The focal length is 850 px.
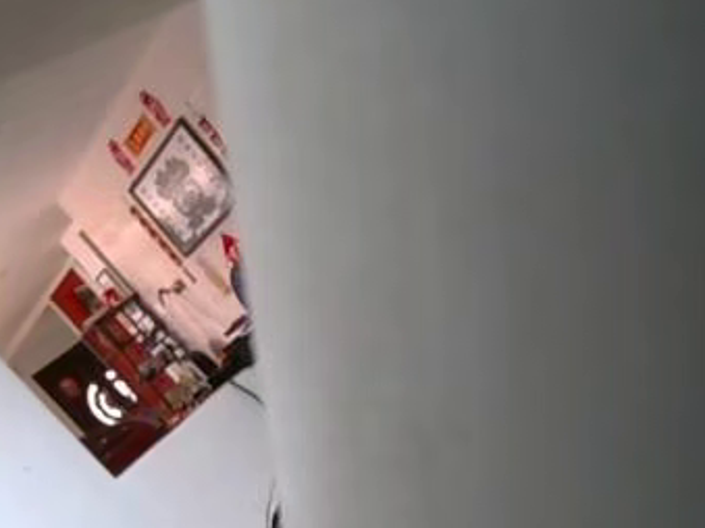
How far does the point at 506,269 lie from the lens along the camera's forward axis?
0.049 m

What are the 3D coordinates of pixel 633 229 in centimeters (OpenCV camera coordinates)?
(1.6, -0.2, 4.7)

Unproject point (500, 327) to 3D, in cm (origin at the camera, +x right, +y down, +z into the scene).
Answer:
(0.9, 0.4, 4.9)

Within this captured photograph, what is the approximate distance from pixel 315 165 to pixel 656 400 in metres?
0.024

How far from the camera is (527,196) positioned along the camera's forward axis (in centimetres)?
4.9

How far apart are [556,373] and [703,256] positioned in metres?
0.011

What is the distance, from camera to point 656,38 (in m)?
0.046

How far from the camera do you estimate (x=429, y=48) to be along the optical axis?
0.049m

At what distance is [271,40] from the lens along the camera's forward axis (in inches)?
2.02

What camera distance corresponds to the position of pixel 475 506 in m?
0.051

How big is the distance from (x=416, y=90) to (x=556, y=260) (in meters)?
0.013

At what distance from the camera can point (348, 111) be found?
5.0cm

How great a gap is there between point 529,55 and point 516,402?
0.020 meters

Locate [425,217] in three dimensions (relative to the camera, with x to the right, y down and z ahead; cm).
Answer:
(0.4, -0.3, 5.0)

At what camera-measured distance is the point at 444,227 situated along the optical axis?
5.0 centimetres

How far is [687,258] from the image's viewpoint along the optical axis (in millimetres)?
45
